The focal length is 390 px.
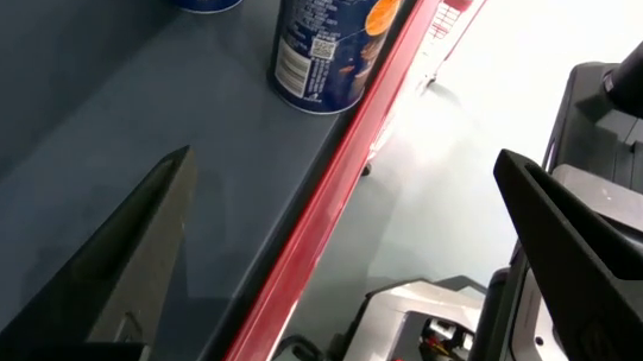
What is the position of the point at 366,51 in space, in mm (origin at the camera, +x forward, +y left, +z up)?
(220, -25, 72)

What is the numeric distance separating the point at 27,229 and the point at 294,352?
0.921 metres

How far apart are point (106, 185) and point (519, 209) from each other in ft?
0.657

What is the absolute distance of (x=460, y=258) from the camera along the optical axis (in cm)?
124.8

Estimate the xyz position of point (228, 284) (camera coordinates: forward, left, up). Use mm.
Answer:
(198, 47, -53)

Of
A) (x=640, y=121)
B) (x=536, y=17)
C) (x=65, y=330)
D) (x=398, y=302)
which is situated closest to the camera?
(x=65, y=330)

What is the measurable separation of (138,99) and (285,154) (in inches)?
3.85

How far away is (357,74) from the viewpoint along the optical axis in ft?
0.766

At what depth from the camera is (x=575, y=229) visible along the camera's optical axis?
0.319 ft

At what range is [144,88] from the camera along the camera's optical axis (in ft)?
0.798

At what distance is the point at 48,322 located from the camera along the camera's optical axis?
6.7 cm

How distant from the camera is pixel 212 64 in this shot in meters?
0.261

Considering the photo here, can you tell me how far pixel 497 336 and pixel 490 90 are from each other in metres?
1.484

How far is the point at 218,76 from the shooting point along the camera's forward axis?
25.7 cm

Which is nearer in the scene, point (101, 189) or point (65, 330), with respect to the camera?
point (65, 330)

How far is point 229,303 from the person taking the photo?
0.194 metres

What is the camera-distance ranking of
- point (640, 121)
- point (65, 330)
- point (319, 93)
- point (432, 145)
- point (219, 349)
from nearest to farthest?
point (65, 330) → point (219, 349) → point (319, 93) → point (640, 121) → point (432, 145)

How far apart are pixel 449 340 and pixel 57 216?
1.009 m

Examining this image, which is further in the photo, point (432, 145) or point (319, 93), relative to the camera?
point (432, 145)

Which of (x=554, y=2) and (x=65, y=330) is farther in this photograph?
(x=554, y=2)

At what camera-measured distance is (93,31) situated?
25.6 cm

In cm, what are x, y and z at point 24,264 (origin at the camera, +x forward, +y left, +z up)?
(18.7, 14.4, -4.1)

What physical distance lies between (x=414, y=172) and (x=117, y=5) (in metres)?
1.241
